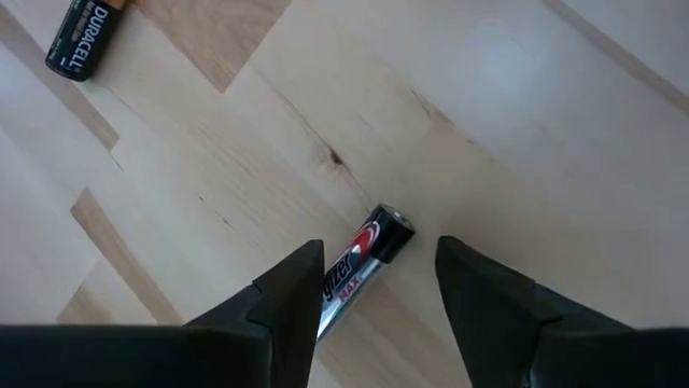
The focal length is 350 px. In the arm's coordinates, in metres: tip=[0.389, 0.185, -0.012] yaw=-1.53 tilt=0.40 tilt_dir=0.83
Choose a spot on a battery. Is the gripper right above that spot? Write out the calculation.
Battery: at (385, 231)
Spot straight below the gripper: (383, 254)
Error right in the picture ≈ 0.004 m
Error up in the picture ≈ 0.011 m
Picture right, in the arm's axes = (cos(yaw), sin(yaw)) = (cos(-1.53), sin(-1.53)) = (0.041, -0.999)
Picture up, in the arm's axes = (-sin(yaw), cos(yaw)) = (0.999, 0.041)
Move = error right × picture right + error up × picture up = 0.004 × (0.041, -0.999) + 0.011 × (0.999, 0.041) = (0.011, -0.004) m
Goal = tip + move = (0.389, 0.185) + (0.011, -0.004) = (0.400, 0.181) m
Length of the move = √(0.011² + (-0.004)²) = 0.012 m
Lined up (within 0.02 m)? 0.012 < 0.02, so yes
